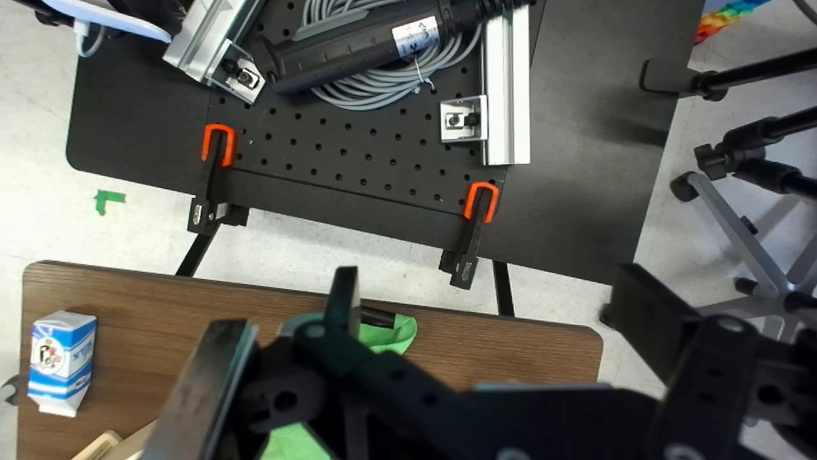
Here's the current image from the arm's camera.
wondering how long the milk carton at <62, 362> is
Measure in cm. A rough figure will do.
Answer:
10
Calculate the distance from the black bench at <587, 147> to the milk carton at <62, 362>. Measure in cm. A rough figure will do.
Answer:
56
